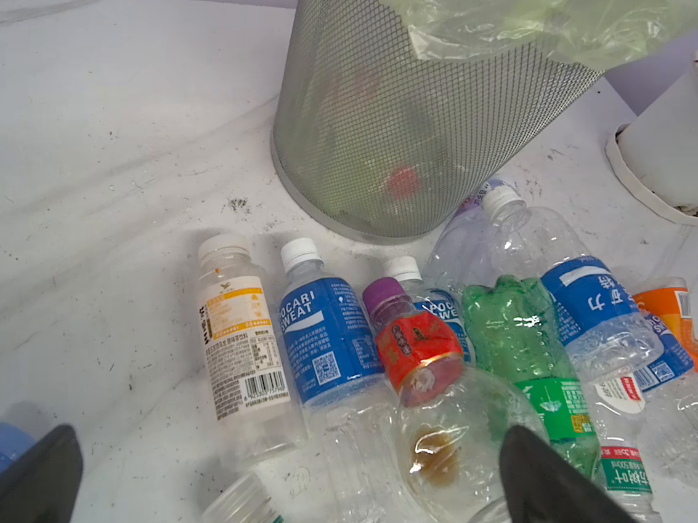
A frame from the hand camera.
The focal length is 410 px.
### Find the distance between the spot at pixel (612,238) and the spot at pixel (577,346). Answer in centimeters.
29.0 centimeters

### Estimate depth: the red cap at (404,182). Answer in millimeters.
338 millimeters

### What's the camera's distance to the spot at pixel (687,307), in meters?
0.461 meters

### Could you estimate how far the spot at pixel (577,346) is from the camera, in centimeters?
33.1 centimeters

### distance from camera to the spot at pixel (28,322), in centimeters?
27.8 centimeters

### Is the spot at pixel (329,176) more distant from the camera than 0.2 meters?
yes

